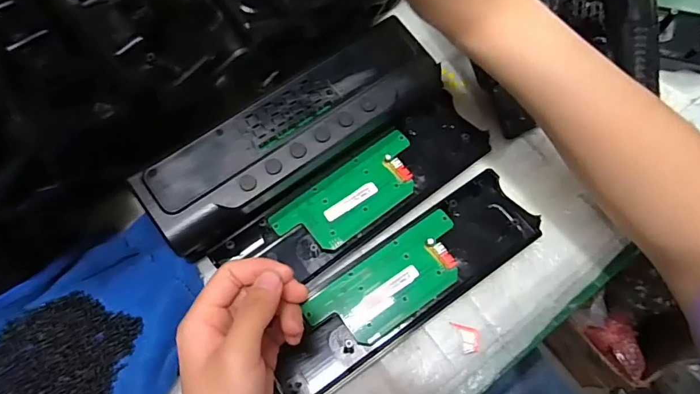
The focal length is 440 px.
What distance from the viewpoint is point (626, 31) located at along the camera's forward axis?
40.3 cm

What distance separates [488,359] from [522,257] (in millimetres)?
87

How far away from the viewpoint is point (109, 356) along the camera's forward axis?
1.050 ft

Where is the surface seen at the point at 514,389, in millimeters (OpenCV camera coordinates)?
(186, 218, 493)

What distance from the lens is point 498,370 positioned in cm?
33.1

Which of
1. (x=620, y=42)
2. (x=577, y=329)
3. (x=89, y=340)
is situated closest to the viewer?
(x=89, y=340)

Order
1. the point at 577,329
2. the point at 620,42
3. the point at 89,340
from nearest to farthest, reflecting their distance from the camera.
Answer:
the point at 89,340
the point at 620,42
the point at 577,329

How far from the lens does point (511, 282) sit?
1.161 ft

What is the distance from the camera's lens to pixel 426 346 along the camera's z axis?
0.332 metres

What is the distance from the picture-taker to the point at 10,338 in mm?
324

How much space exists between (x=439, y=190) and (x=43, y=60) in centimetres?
29.0

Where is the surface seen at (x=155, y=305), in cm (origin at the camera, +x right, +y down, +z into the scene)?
(-15.1, 8.4, 33.6)

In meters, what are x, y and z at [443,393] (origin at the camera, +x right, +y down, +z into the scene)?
(0.070, 0.146, 0.322)

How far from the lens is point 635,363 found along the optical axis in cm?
82.3

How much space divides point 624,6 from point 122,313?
0.489m

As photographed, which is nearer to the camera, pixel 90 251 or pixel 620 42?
pixel 90 251

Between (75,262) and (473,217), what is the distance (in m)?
0.322

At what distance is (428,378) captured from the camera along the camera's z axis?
32.4cm

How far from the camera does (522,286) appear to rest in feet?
1.158

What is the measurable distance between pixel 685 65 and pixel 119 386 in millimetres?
560

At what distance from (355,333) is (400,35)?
0.772 ft
